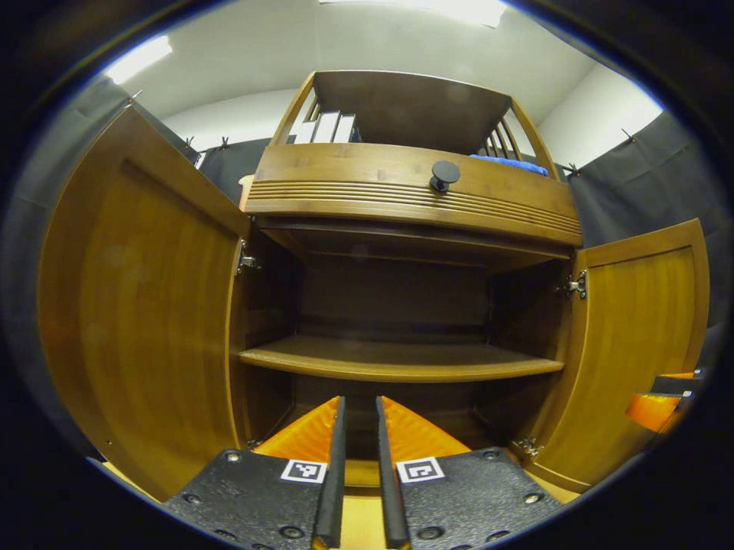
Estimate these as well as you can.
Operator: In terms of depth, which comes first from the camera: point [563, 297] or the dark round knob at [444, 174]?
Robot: Going with the dark round knob at [444, 174].
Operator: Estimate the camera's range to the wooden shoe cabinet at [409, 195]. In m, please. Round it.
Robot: Approximately 0.30 m.
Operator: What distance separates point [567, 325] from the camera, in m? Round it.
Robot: Estimated at 0.31 m.
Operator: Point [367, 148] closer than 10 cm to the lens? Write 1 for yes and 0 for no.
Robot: 0
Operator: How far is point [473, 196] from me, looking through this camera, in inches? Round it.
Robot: 12 in, roughly.
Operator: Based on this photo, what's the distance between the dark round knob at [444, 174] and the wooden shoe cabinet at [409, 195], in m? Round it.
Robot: Close to 0.06 m.
